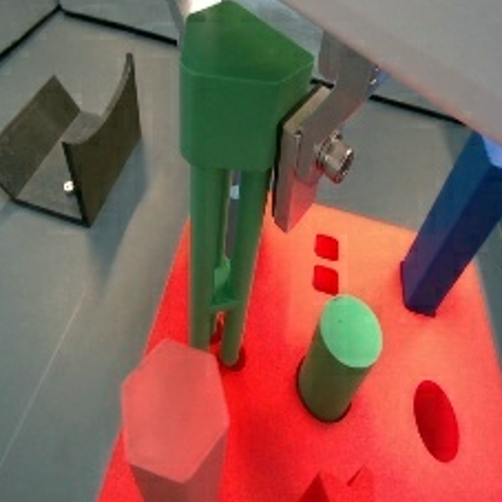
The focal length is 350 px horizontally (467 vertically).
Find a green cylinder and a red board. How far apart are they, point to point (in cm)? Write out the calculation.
Green cylinder: at (348, 339), depth ≈ 17.4 cm
Red board: at (275, 447), depth ≈ 19.3 cm
Gap in the image plane ≈ 6.1 cm
Depth gap = 19.3 - 17.4 = 1.9 cm
Total distance = sqrt(gap in the image plane^2 + depth gap^2) = sqrt(6.1^2 + 1.9^2) = 6.4 cm
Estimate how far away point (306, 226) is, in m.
0.281
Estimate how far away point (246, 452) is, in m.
0.190
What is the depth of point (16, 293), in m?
0.286
